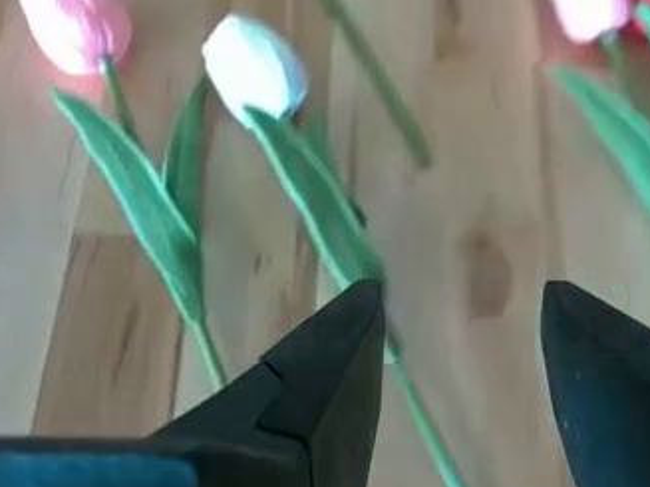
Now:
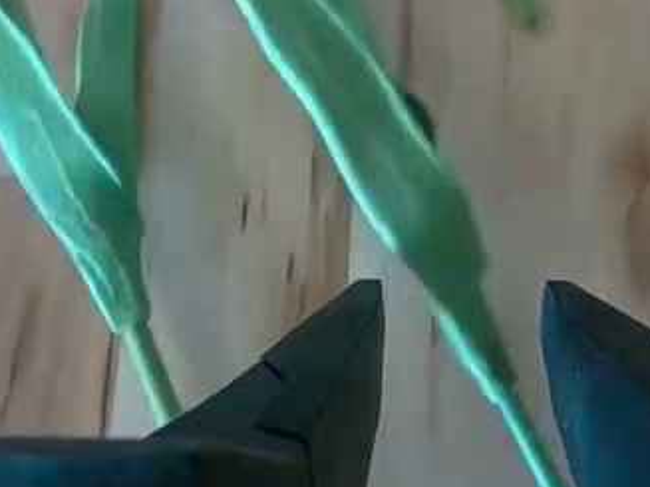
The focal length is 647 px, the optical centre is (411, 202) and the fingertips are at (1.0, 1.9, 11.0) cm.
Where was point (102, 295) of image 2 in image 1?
[182, 302]
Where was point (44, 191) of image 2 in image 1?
[154, 244]
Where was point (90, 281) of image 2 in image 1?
[175, 294]
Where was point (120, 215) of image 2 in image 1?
[193, 258]
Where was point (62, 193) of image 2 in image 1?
[162, 243]
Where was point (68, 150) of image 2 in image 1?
[168, 221]
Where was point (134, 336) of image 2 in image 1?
[199, 330]
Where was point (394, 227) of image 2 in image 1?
[343, 276]
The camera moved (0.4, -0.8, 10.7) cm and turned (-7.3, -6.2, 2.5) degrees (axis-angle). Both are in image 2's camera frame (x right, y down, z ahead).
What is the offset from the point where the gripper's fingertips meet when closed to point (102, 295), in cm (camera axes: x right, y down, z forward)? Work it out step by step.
Match in image 1: (182, 302)
Lens distortion: small
Corrected for the turn = (182, 302) rotated by (7.3, 6.2, -2.5) degrees = (263, 225)
Parallax in x = 263 - 102 = 161 px
Pixels from centre = 263 - 411 = -148 px
Depth = (focal length · move right - pixels from centre · move ahead) / parallax = (647 · 0.4 - (-148) · 10.7) / 161 = (258.8 - (-1583.6)) / 161 = 1842.4 / 161 = 11.4 cm
Right of the camera = (x - centre x) · depth / focal length = (102 - 411) · 11.4 / 647 = -5.4 cm
Down from the camera = (y - centre y) · depth / focal length = (295 - 202) · 11.4 / 647 = 1.6 cm
From the fingertips = (right, down, depth) - fingertips = (-5.4, 1.6, 11.4) - (1.0, 1.9, 11.0) = (-6.4, -0.3, 0.4) cm
If I closed now, would that point be between the fingertips? no
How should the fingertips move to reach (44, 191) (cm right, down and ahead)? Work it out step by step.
Match in image 1: (154, 244)
Lens distortion: small
Corrected for the turn = (154, 244) rotated by (7.3, 6.2, -2.5) degrees = (233, 171)
Parallax in x = 233 - 44 = 189 px
Pixels from centre = 233 - 411 = -178 px
Depth = (focal length · move right - pixels from centre · move ahead) / parallax = (647 · 0.4 - (-178) · 10.7) / 189 = (258.8 - (-1904.6)) / 189 = 2163.4 / 189 = 11.4 cm
Right of the camera = (x - centre x) · depth / focal length = (44 - 411) · 11.4 / 647 = -6.5 cm
Down from the camera = (y - centre y) · depth / focal length = (191 - 202) · 11.4 / 647 = -0.2 cm
From the fingertips = (right, down, depth) - fingertips = (-6.5, -0.2, 11.4) - (1.0, 1.9, 11.0) = (-7.5, -2.1, 0.4) cm
If I closed now, would that point be between the fingertips? no
